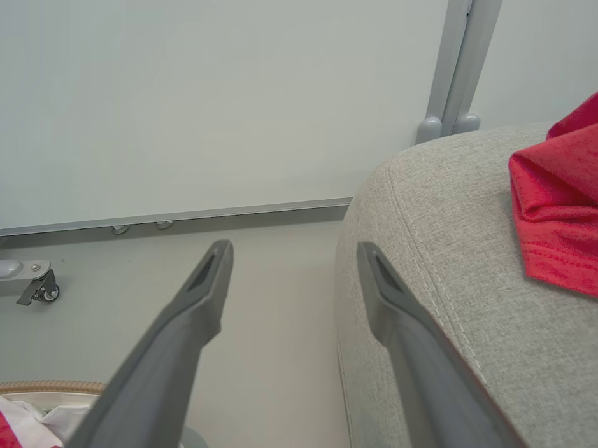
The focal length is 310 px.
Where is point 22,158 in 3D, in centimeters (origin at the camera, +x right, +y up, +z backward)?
(-50.1, 11.9, -52.8)

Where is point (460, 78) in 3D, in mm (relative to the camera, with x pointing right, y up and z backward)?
(256, 230, -499)

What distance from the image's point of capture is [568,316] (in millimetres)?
146

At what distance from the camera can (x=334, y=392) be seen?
0.445 m

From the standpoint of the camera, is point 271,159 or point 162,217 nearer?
point 271,159

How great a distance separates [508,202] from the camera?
0.202m

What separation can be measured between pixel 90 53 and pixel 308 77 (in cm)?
32.3

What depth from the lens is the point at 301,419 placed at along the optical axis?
1.386ft

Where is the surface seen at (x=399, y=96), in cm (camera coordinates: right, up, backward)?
(16.2, 20.6, -51.0)

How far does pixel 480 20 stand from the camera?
44.5 cm

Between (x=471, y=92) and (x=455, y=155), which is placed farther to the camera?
(x=471, y=92)

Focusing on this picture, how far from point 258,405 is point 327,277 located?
9.65 inches

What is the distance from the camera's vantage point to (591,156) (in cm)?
14.4

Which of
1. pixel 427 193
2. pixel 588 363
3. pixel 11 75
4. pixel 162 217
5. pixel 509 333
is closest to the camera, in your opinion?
pixel 588 363

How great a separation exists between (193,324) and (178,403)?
0.017 metres

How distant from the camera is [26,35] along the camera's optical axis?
0.404 m

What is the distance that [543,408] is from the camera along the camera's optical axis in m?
0.129

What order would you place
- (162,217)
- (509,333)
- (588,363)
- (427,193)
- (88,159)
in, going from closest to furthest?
(588,363) < (509,333) < (427,193) < (88,159) < (162,217)

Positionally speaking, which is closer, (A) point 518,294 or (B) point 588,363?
(B) point 588,363

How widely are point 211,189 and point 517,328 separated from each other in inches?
21.44

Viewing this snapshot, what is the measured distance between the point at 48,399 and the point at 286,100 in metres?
0.509

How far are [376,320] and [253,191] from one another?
0.550 meters

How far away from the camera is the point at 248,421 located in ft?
1.388
